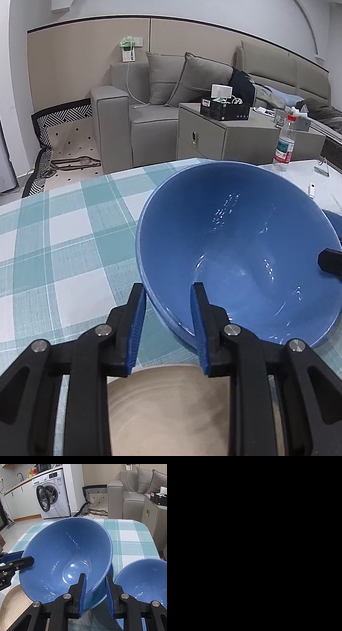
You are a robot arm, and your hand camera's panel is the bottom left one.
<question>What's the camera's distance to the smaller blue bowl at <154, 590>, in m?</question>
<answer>Estimated at 0.176 m.</answer>
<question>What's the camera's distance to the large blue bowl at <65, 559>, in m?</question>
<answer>Estimated at 0.226 m.</answer>
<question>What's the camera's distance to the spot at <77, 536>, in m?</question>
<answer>Estimated at 0.216 m.</answer>
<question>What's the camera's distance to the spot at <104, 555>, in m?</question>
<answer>Estimated at 0.159 m.</answer>
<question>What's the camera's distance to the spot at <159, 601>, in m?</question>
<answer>Estimated at 0.157 m.</answer>
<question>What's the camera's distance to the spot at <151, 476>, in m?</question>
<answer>Estimated at 0.997 m.</answer>
